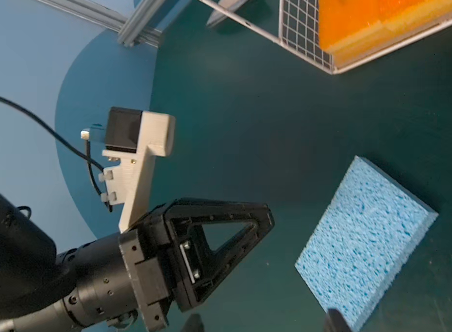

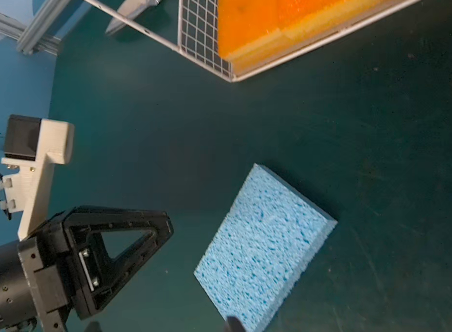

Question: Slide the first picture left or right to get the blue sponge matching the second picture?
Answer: left

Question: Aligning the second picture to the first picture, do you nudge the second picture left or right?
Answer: right

